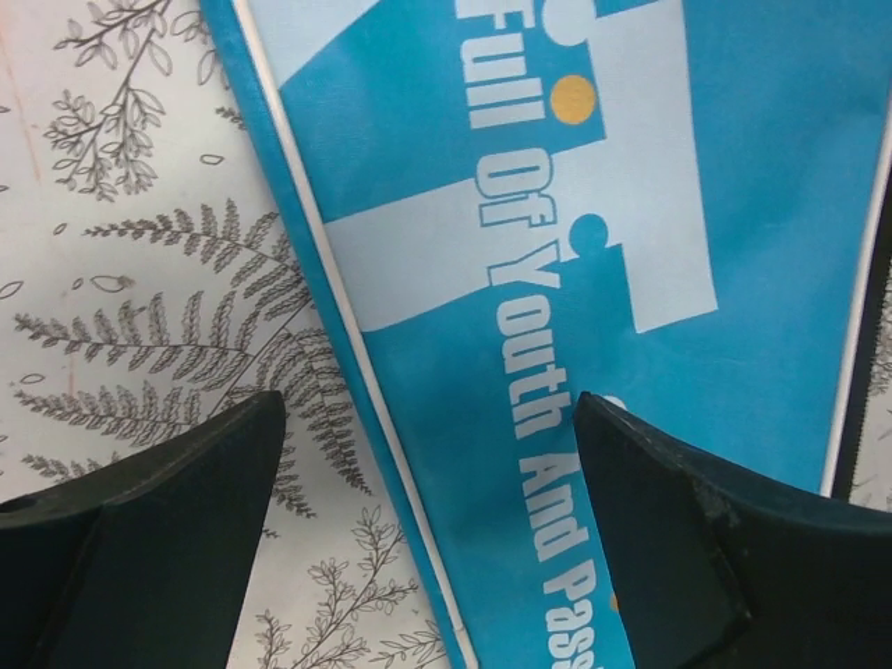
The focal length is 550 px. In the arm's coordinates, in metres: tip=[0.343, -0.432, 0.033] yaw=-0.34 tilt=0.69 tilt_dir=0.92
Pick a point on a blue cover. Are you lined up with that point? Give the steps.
Blue cover: pixel (574, 195)
Where the gripper would land, going straight down: (430, 405)
Error right in the image ≈ 0.037 m
Error up in the image ≈ 0.055 m
Image right, in the arm's axes = (cos(yaw), sin(yaw)) = (cos(-0.34), sin(-0.34)) = (0.943, -0.333)
Image up, in the arm's axes = (-sin(yaw), cos(yaw)) = (0.333, 0.943)
Move = error right * image right + error up * image up = 0.037 * (0.943, -0.333) + 0.055 * (0.333, 0.943) = (0.053, 0.040) m
Target = tip + move = (0.343, -0.432) + (0.053, 0.040) = (0.396, -0.392) m
Length of the move = sqrt(0.053^2 + 0.040^2) = 0.066 m
Lined up (within 0.02 m)? 0.066 >= 0.02, so no
